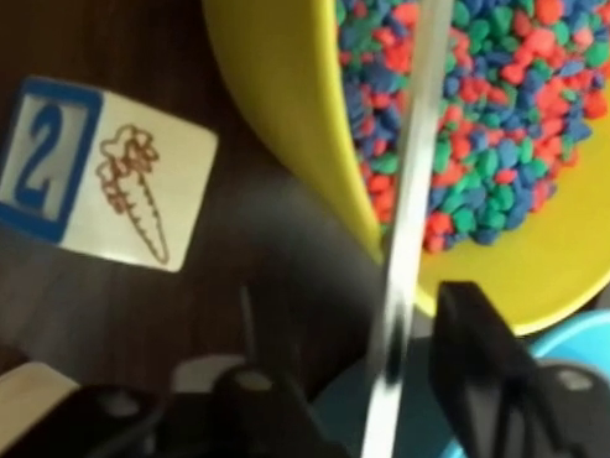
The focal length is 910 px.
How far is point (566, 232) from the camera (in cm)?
24.2
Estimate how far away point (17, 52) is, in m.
0.183
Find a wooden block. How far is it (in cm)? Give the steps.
Position in the image: (103, 171)
Edge pixels: (4, 144), (200, 205)
Apparent span = sqrt((200 - 4)**2 + (205 - 144)**2) = 205 px
Real span ~ 4.1 cm
Distance from the camera = focal length * real span / apparent span = 910 * 4.1 / 205 = 18.2 cm
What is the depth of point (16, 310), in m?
0.197
